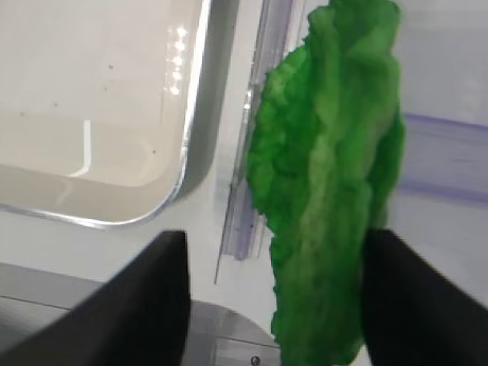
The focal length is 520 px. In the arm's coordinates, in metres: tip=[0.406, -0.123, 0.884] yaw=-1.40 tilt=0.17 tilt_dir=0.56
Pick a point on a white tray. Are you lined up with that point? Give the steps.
White tray: at (68, 66)
Where the gripper would land: (275, 263)
Offset right in the picture ≈ -0.095 m
Offset up in the picture ≈ 0.040 m
Picture right, in the arm's axes = (cos(yaw), sin(yaw)) = (cos(-1.40), sin(-1.40)) = (0.170, -0.985)
Picture up, in the arm's axes = (-sin(yaw), cos(yaw)) = (0.985, 0.170)
Move = offset right × picture right + offset up × picture up = -0.095 × (0.170, -0.985) + 0.040 × (0.985, 0.170) = (0.023, 0.100) m
New position = tip + move = (0.406, -0.123) + (0.023, 0.100) = (0.429, -0.023) m
Distance to move = √(0.023² + 0.100²) = 0.103 m
Lined up (within 0.02 m)? 0.103 ≥ 0.02, so no
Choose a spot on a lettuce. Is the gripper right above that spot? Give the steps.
Lettuce: at (327, 142)
Where the gripper would land: (275, 263)
Offset right in the picture ≈ 0.010 m
Offset up in the picture ≈ 0.031 m
Picture right, in the arm's axes = (cos(yaw), sin(yaw)) = (cos(-1.40), sin(-1.40)) = (0.170, -0.985)
Picture up, in the arm's axes = (-sin(yaw), cos(yaw)) = (0.985, 0.170)
Move = offset right × picture right + offset up × picture up = 0.010 × (0.170, -0.985) + 0.031 × (0.985, 0.170) = (0.032, -0.005) m
New position = tip + move = (0.406, -0.123) + (0.032, -0.005) = (0.438, -0.128) m
Distance to move = √(0.032² + (-0.005)²) = 0.032 m
Lined up (within 0.02 m)? 0.032 ≥ 0.02, so no
